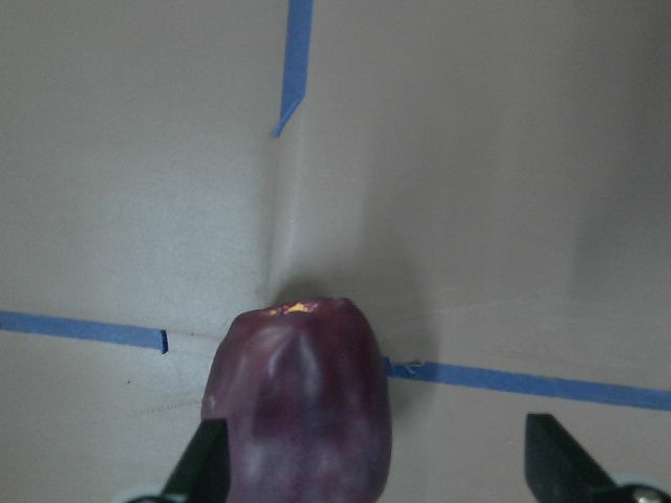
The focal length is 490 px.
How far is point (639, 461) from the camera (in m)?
0.23
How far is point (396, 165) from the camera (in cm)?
20.8
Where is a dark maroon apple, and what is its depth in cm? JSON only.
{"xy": [297, 383], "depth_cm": 18.5}
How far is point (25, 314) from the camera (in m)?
0.24
